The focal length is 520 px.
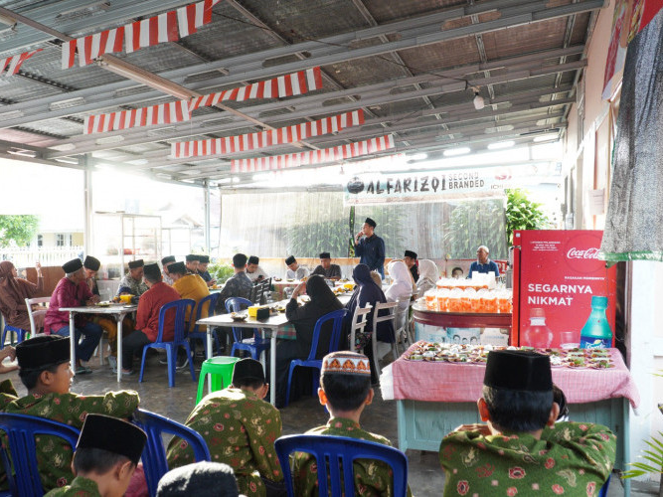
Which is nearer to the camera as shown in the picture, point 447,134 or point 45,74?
point 45,74

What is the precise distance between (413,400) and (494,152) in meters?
9.36

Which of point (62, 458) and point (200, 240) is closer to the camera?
point (62, 458)

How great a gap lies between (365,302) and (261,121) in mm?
4401

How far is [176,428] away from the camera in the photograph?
192 cm

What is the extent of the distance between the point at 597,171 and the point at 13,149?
9680mm

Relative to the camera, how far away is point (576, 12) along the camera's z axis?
505cm

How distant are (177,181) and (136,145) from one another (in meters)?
2.68

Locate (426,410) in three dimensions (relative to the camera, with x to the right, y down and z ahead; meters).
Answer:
(0.63, 1.07, 3.44)

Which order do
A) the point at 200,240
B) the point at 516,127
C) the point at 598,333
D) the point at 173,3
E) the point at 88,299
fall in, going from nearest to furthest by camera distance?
the point at 598,333
the point at 173,3
the point at 88,299
the point at 516,127
the point at 200,240

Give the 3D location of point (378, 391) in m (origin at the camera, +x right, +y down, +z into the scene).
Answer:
(0.49, 1.48, 5.42)

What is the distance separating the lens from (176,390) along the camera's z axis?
18.0 feet

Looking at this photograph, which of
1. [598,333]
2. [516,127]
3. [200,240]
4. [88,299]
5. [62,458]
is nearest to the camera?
[62,458]

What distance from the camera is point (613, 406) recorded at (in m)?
3.21

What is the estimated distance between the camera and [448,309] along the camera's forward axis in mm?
4726

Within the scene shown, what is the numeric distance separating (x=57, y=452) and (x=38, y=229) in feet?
96.5

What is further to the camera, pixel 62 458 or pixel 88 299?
pixel 88 299

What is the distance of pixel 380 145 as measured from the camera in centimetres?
881

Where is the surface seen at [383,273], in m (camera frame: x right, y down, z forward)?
(0.96, 0.47, 9.71)

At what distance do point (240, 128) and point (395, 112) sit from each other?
2993mm

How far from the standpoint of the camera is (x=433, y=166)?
12.3 m

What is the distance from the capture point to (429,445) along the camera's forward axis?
3.43 metres

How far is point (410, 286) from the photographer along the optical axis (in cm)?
664
